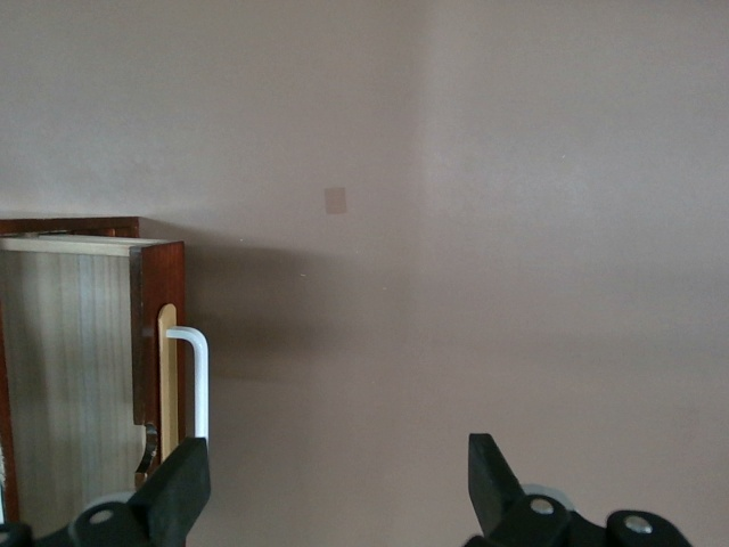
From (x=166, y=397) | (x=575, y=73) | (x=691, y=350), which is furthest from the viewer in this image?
(x=691, y=350)

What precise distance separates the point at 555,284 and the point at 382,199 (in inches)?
8.88

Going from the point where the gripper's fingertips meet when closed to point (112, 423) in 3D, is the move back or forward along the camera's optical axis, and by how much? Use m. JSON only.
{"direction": "forward", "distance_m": 0.245}

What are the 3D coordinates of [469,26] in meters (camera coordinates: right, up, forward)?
(0.109, 0.272, 0.472)

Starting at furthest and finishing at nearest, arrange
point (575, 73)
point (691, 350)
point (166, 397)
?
point (691, 350) → point (575, 73) → point (166, 397)

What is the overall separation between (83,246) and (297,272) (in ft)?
0.742

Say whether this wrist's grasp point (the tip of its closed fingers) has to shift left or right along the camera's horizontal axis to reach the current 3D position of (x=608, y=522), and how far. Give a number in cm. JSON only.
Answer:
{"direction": "right", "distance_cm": 6.6}

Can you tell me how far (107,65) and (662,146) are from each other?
2.042 ft

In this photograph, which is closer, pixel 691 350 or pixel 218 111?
pixel 218 111

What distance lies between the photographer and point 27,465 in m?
0.394

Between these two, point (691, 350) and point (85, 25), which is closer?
point (85, 25)

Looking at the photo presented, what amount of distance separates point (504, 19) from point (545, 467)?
1.736 feet

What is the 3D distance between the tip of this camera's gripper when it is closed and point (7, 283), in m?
0.349

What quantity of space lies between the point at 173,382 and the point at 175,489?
0.956 ft

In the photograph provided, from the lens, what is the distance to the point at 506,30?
0.472m

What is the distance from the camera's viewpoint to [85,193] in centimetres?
51.0

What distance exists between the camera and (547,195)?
500mm

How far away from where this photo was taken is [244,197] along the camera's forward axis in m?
0.507

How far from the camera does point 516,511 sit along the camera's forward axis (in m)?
0.102

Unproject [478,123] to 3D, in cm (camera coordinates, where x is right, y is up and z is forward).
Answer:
(12.3, 17.3, 48.8)

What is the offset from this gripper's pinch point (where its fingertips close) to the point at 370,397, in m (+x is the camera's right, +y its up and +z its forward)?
(0.015, -0.092, 0.381)

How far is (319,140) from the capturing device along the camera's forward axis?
49.5 cm

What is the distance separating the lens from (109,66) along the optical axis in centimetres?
48.6

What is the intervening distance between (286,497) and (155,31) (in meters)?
0.575

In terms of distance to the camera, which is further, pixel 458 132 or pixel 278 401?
pixel 278 401

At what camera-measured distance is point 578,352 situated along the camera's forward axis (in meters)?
0.530

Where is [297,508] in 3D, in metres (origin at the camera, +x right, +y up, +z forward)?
(-0.091, -0.298, 0.573)
